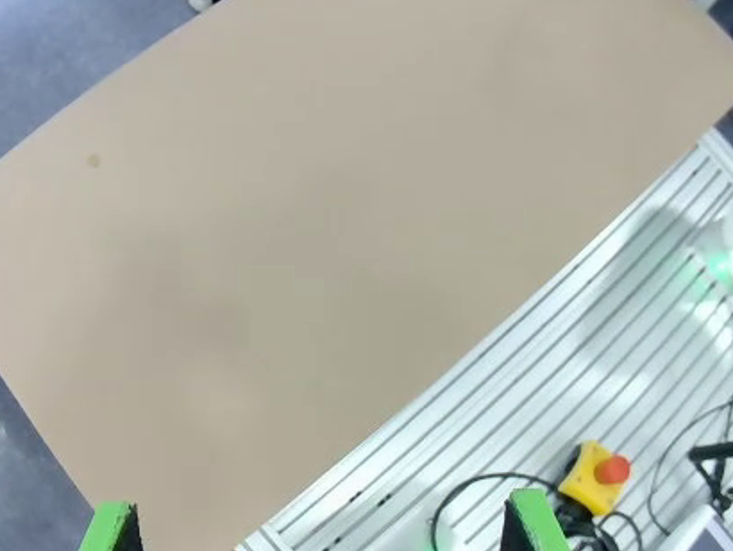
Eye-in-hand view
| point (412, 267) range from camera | 0.79 m |
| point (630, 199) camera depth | 0.84 m |
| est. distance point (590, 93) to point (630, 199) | 0.17 m |
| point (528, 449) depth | 0.87 m |
